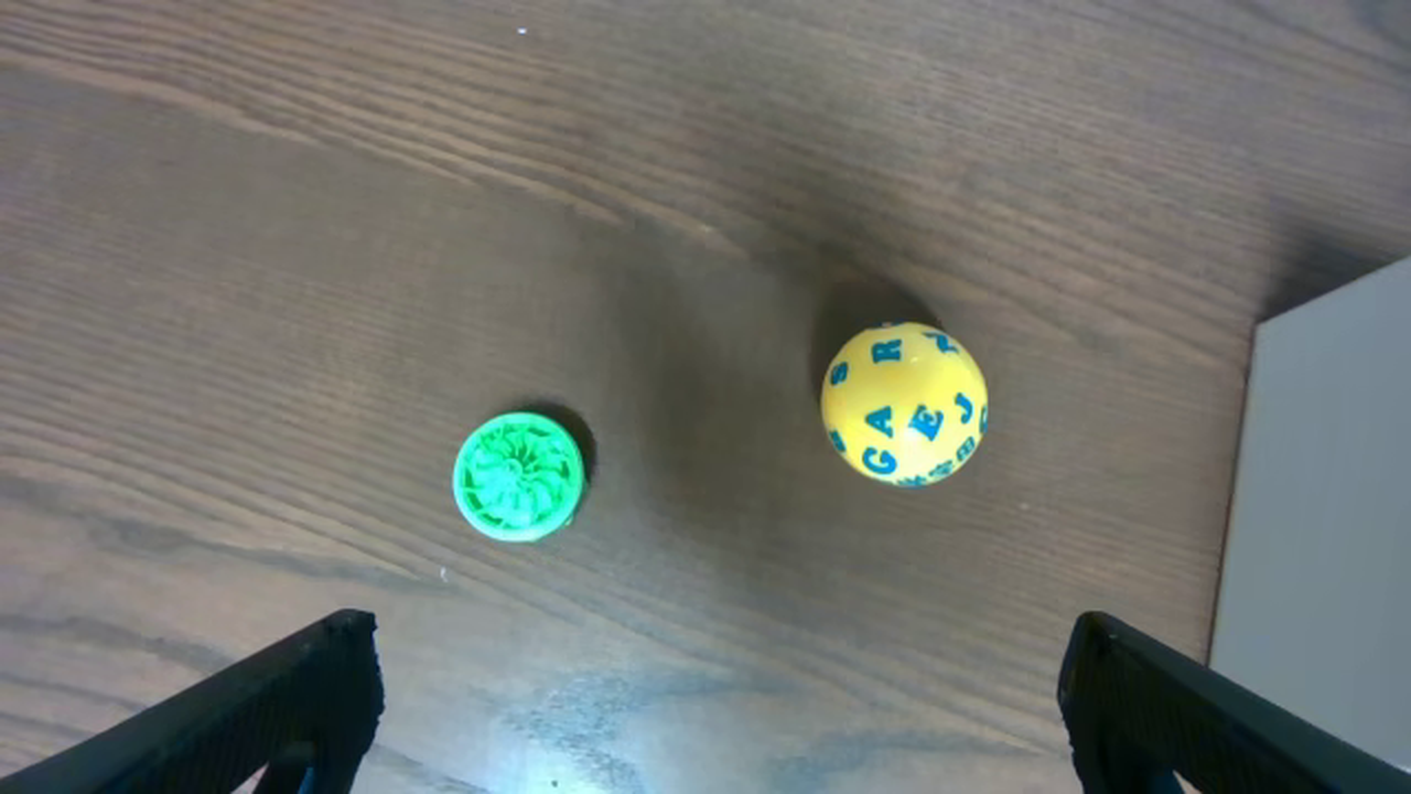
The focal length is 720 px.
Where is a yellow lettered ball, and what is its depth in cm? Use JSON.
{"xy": [905, 400], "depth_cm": 26.2}
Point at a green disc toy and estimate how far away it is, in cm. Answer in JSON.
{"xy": [516, 481], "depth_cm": 28.6}
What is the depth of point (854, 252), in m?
0.344
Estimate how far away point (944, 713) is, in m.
0.294
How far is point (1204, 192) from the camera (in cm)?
36.0
